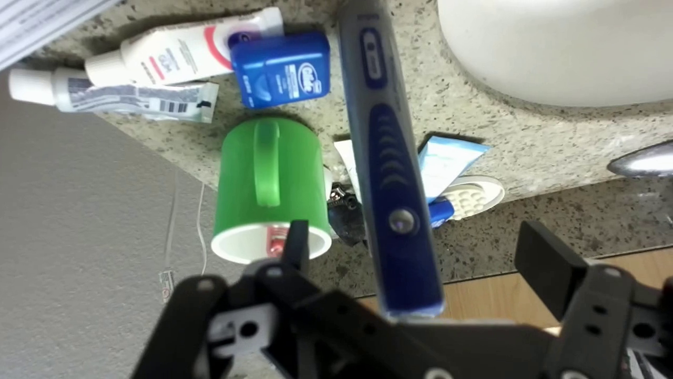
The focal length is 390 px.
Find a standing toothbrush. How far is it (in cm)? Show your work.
Location: (391, 163)
Endpoints: (356, 165), (417, 154)
Apparent size = √((417 - 356)² + (165 - 154)²) = 62 px
Real size ≈ 2.2 cm
Depth = focal length · real size / apparent size = 390 · 2.2 / 62 = 13.8 cm
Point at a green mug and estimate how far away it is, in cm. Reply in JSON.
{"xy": [269, 173], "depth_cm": 20.9}
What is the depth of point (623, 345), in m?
0.08
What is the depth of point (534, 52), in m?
0.24
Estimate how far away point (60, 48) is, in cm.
19.6
